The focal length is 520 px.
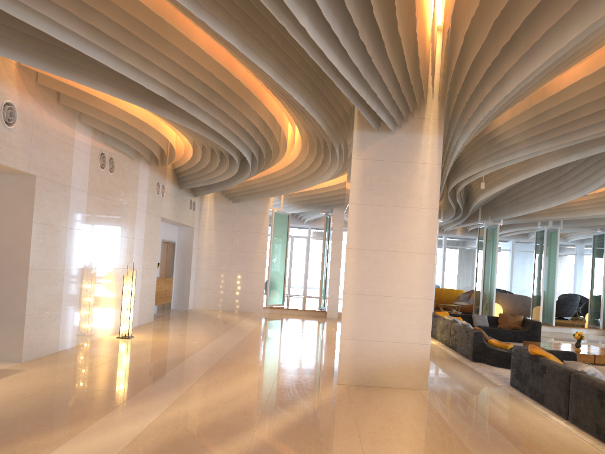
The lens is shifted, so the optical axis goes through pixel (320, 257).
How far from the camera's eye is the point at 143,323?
12.3 m

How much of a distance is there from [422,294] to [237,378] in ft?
9.15

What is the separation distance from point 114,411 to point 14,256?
10.9 ft

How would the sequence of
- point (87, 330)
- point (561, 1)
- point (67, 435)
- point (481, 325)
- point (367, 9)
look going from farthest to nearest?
point (481, 325)
point (87, 330)
point (367, 9)
point (67, 435)
point (561, 1)

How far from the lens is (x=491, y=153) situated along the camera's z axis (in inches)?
348

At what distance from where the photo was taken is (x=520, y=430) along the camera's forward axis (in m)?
5.56

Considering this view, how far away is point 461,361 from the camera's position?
988cm

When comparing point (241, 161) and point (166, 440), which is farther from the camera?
point (241, 161)

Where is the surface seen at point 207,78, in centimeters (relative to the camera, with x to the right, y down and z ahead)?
(-140, -221, 648)

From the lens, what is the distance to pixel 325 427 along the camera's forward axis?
521cm

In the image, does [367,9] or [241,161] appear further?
[241,161]

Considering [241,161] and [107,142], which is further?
[241,161]

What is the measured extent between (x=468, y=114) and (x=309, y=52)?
275cm

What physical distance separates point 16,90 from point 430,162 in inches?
217

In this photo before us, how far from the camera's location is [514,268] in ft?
80.5

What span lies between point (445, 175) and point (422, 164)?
3511mm

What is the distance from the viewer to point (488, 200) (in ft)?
47.6

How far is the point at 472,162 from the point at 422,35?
3.98 meters

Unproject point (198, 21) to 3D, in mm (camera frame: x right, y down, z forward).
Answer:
(-1120, -2154, 4791)

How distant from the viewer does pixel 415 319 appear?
7.24m

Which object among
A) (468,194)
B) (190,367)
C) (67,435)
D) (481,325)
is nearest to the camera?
(67,435)

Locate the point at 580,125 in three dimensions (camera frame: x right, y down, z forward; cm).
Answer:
(333, -168, 671)

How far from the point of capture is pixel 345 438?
4.90 m
